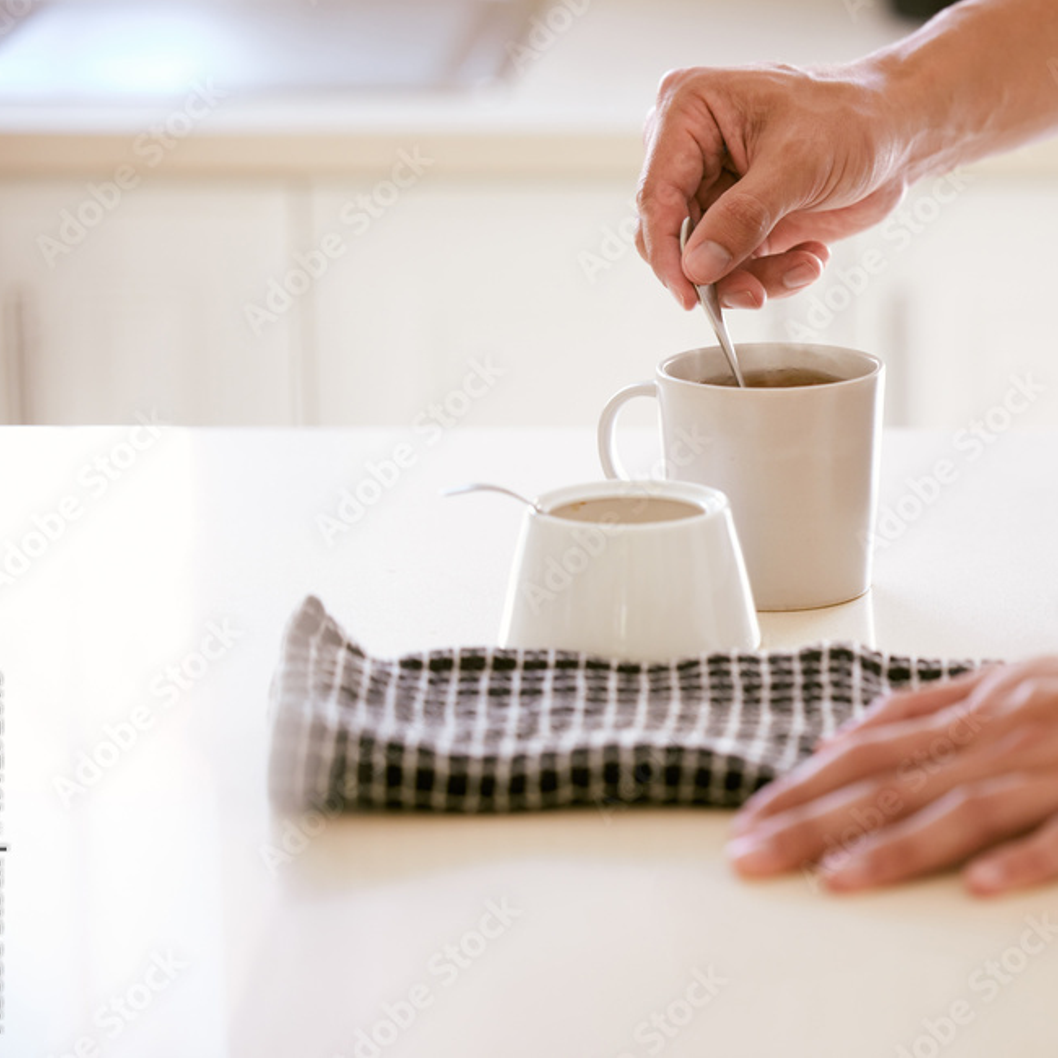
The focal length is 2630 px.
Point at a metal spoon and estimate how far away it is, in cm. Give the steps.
Position in the image: (715, 313)
Edge pixels: (682, 220), (741, 386)
Span in the image = √((741 - 682)² + (386 - 220)²) = 176 px
True span ≈ 7.1 cm
Depth = focal length · true span / span in the image = 2630 · 7.1 / 176 = 106.1 cm
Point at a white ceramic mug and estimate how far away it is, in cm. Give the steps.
Position in the image: (777, 459)
Edge pixels: (686, 352), (868, 583)
Span in the image = √((868 - 686)² + (583 - 352)²) = 294 px
True span ≈ 11.2 cm
Depth = focal length · true span / span in the image = 2630 · 11.2 / 294 = 100.2 cm
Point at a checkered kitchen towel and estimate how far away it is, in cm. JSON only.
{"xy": [609, 741], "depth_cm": 82.0}
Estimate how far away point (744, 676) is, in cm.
87.2
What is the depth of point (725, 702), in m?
0.86
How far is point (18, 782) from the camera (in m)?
0.87
